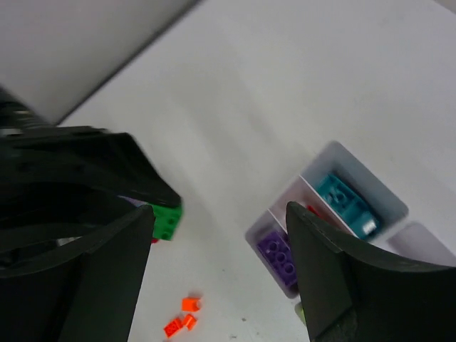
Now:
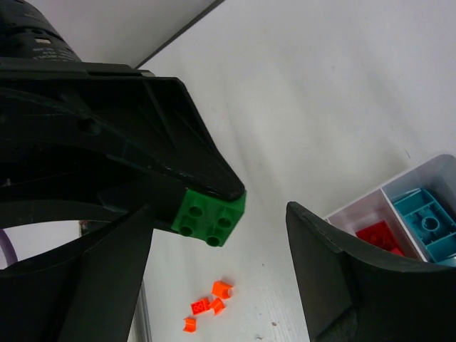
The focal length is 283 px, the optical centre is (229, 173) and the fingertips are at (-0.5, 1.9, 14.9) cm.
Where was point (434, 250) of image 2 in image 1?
[347, 217]
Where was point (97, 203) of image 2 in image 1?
[78, 222]
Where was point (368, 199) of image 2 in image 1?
[294, 186]
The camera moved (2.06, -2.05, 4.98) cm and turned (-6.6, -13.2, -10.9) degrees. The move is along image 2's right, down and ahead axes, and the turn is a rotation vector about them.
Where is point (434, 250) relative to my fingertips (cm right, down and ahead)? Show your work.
In image 1: (347, 217)
Lens distortion: small
With the camera's turn undone = (347, 217) rotated by (6.6, 13.2, 10.9) degrees = (421, 218)
Disparity in y = 218 − 250 = -32 px
Pixels from centre = 218 − 173 = 45 px
Depth = (focal length × move down − pixels from centre × move ahead) / disparity = (283 × (-2.05) − 45 × 4.98) / (-32) = (-580.15 − 224.1) / (-32) = -804.25 / (-32) = 25.1 cm
Right of the camera ≈ 18.5 cm
Down from the camera ≈ 7.0 cm
From the fingertips = (right, down, depth) − fingertips = (18.5, 7.0, 25.1) − (-0.5, 1.9, 14.9) = (19.0, 5.1, 10.2) cm
Would closing now pinch that exact spot? no
